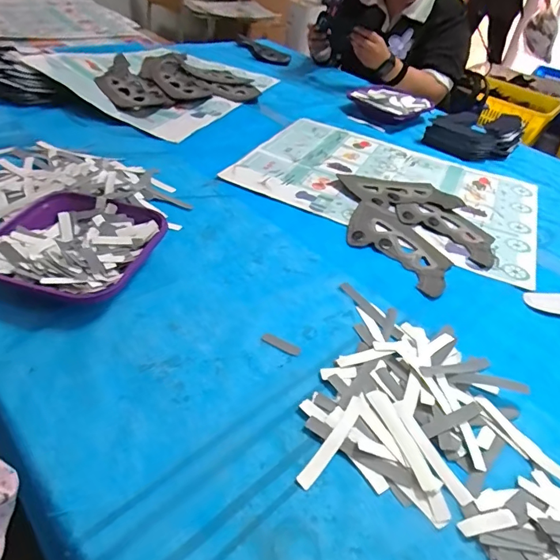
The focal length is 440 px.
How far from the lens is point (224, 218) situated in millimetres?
687

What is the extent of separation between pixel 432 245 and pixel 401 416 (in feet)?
1.10

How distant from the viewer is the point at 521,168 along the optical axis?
0.96 m

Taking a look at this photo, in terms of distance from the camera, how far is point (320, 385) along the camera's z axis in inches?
18.13

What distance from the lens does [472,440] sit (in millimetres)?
427

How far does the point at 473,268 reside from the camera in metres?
0.66

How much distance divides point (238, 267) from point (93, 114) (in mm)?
564

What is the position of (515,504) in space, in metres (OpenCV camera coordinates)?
(0.204, 0.195, 0.380)

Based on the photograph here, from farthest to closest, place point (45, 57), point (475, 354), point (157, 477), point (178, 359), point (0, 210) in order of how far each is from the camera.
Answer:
point (45, 57), point (0, 210), point (475, 354), point (178, 359), point (157, 477)

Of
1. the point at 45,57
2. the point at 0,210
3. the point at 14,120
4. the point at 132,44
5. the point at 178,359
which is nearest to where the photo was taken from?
the point at 178,359

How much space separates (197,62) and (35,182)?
733 mm

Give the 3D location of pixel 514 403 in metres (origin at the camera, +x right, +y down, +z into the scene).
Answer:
(0.251, 0.131, 0.469)

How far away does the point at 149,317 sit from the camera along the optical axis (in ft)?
1.67

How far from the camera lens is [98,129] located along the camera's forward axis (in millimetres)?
847

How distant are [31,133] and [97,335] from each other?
530 mm

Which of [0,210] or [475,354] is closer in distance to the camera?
[475,354]

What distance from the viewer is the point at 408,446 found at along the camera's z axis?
0.41 metres

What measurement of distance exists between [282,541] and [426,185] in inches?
26.08

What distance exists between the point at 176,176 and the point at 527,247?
59.6 centimetres

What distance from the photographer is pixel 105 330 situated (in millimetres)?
480

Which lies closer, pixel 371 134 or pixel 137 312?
pixel 137 312

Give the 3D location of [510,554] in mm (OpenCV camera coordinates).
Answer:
(184, 219, 350)

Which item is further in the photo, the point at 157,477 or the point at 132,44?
the point at 132,44
